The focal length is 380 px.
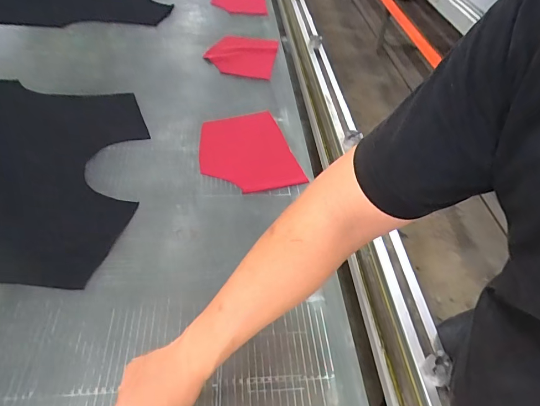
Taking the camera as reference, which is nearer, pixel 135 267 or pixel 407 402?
pixel 407 402

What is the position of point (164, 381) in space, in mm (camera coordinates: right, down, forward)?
(-112, 188, 396)

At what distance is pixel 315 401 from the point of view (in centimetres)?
50.8

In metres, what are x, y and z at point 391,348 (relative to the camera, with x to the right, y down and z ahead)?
(0.181, 0.216, 0.560)

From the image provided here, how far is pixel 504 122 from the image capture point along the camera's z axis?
241 mm

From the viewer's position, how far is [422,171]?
0.294 meters

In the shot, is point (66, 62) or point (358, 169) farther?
point (66, 62)

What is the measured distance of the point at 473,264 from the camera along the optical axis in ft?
5.542

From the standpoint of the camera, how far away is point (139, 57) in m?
1.105

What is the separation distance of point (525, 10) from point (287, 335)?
0.481 meters

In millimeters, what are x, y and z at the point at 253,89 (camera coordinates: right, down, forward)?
(-47, -322, 1062)

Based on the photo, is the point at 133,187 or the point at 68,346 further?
the point at 133,187

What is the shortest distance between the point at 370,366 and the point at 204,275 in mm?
1015

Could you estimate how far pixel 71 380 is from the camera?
500mm

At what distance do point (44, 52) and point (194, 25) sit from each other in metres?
0.464

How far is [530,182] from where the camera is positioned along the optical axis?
235 millimetres

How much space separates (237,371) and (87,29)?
3.548 ft

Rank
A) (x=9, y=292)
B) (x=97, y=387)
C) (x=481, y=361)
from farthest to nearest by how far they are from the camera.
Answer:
(x=9, y=292), (x=97, y=387), (x=481, y=361)

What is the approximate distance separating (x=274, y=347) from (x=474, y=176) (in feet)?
1.268

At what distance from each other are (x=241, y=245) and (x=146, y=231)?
0.566ft

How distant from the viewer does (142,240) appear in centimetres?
65.8

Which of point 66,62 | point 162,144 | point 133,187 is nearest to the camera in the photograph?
point 133,187

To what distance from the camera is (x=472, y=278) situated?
1693 millimetres
